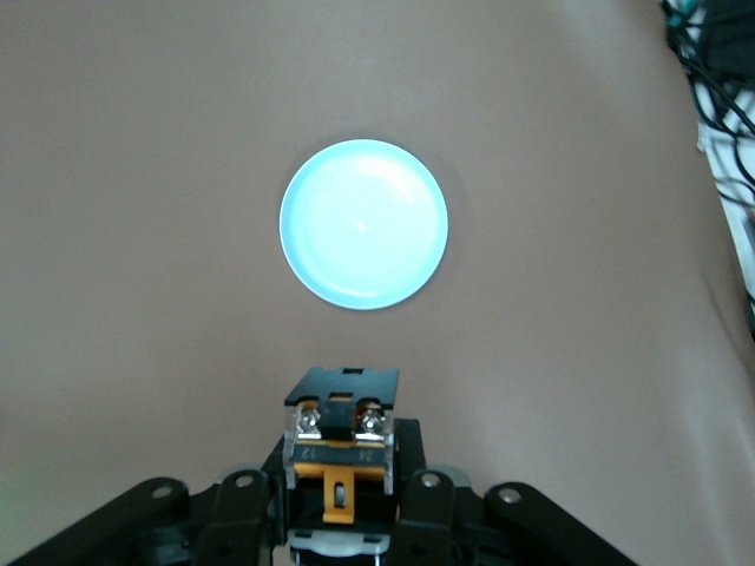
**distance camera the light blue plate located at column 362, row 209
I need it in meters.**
approximately 0.518 metres

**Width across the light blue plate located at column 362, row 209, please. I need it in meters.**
approximately 0.187 metres

